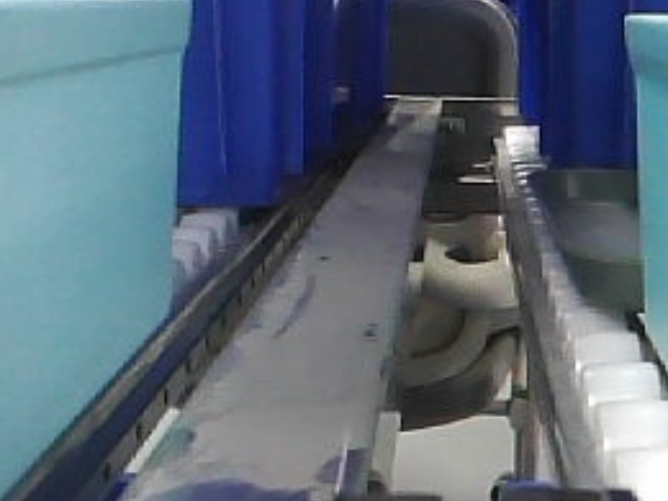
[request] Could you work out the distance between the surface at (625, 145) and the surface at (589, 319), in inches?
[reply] 8.7 in or so.
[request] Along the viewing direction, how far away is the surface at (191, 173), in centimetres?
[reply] 60.4 cm or so.
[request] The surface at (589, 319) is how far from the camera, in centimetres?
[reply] I'd estimate 46.4 cm.
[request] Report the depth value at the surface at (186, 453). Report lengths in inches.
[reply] Around 12.5 in.
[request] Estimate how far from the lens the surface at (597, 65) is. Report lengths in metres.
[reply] About 0.643 m.
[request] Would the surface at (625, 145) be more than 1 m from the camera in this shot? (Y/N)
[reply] N.
